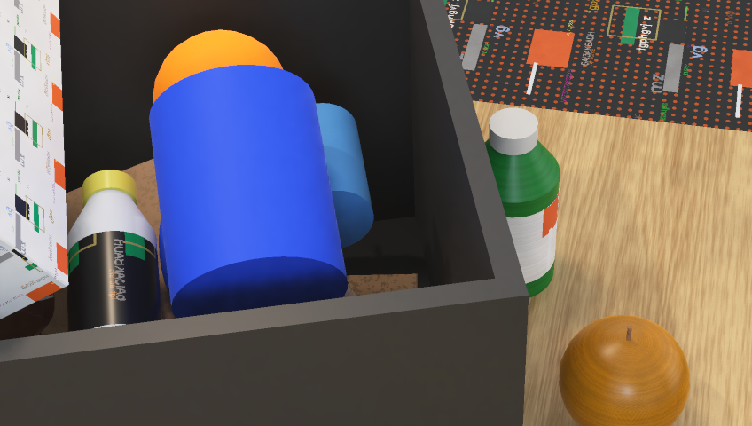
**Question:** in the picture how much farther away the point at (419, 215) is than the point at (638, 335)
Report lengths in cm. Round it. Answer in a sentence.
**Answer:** Measured from the camera, the point at (419, 215) sits behind the point at (638, 335) by 15cm.

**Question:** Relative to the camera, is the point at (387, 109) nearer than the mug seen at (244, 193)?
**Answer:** no

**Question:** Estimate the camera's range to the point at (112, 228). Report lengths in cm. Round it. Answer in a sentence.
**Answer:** From the viewpoint of this photo, the point at (112, 228) is 79cm away.

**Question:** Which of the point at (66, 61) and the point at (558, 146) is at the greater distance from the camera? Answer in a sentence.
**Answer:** Of the point at (66, 61) and the point at (558, 146), the camera is farther from the point at (558, 146).

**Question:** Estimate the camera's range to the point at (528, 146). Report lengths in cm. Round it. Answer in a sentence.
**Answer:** The depth of the point at (528, 146) is 91cm.

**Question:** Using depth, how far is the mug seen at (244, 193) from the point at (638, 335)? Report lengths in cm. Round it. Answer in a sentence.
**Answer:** The vector from the mug seen at (244, 193) to the point at (638, 335) has a length of 27cm.

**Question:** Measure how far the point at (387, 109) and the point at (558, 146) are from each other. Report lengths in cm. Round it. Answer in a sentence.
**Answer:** The segment joining the point at (387, 109) and the point at (558, 146) has a length of 18cm.

